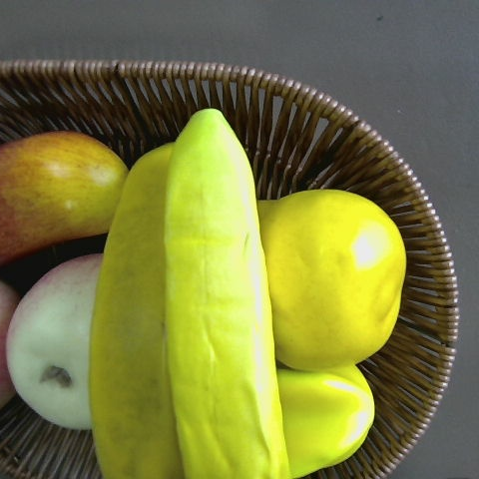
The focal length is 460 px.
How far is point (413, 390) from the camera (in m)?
0.219
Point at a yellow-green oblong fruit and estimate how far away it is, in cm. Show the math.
Pixel: (221, 354)
Endpoints: (167, 302), (266, 291)
Size in the image = sqrt((266 - 167)**2 + (302 - 291)**2) = 100 px
Physical size ~ 3.5 cm
Distance from the camera = focal length * physical size / size in the image = 460 * 3.5 / 100 = 16.1 cm
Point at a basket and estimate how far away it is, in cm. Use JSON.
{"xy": [305, 142], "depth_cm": 21.5}
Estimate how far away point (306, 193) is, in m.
0.193
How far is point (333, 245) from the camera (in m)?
0.173
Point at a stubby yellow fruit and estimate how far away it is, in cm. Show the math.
Pixel: (333, 248)
Endpoints: (326, 190), (348, 364)
Size in the image = sqrt((348 - 326)**2 + (364 - 190)**2) = 175 px
Physical size ~ 7.1 cm
Distance from the camera = focal length * physical size / size in the image = 460 * 7.1 / 175 = 18.7 cm
